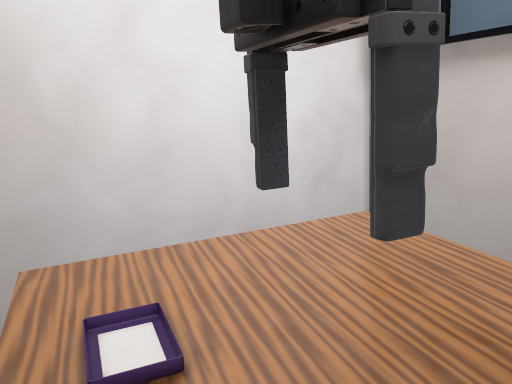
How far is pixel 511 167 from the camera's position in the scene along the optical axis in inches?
63.59

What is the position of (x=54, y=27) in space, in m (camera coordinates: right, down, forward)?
(-0.780, -0.637, 1.707)

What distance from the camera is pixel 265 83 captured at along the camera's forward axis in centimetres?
27.0

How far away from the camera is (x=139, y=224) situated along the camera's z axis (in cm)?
197.1

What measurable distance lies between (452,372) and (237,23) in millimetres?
688

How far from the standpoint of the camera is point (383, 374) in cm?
69.4

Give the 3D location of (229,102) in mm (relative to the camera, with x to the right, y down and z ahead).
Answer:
(-122, -412, 2032)

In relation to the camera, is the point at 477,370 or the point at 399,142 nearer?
the point at 399,142

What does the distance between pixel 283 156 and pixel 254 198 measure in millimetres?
1886

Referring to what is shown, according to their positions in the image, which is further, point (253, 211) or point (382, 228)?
point (253, 211)

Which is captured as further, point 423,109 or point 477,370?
point 477,370

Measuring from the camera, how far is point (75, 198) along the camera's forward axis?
6.061 feet

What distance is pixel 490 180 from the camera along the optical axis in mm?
1705

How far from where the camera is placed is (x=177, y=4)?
186.7cm

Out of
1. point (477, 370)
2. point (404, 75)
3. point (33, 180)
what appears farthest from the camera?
point (33, 180)

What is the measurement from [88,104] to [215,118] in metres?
0.545

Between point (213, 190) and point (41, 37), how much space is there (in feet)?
3.079

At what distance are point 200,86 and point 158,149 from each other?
1.107ft

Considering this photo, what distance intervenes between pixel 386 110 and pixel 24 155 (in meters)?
1.859

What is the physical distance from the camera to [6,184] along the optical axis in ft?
5.706

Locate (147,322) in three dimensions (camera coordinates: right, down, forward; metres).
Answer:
(-0.219, 0.263, 0.890)

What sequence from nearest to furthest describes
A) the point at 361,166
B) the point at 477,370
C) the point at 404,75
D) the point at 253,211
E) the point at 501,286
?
the point at 404,75, the point at 477,370, the point at 501,286, the point at 253,211, the point at 361,166

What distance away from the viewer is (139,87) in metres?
1.868
